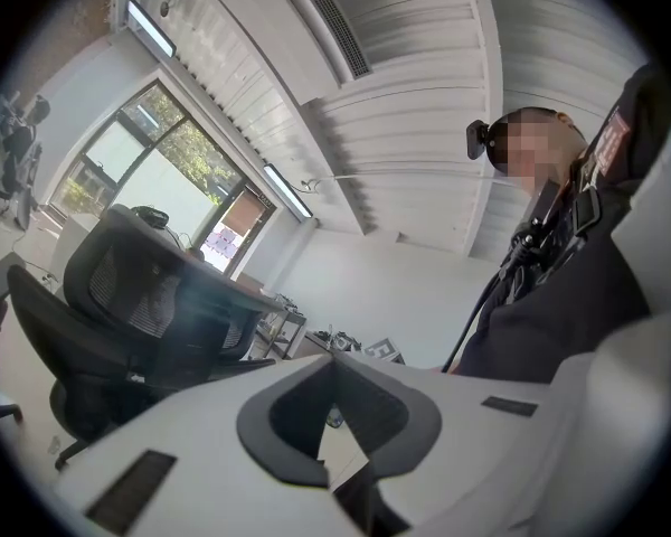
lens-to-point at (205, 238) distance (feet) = 14
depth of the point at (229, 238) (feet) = 16
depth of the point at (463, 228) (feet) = 10
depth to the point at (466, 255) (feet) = 11
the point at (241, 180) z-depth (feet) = 15
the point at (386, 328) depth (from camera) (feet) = 13
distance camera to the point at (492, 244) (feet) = 10
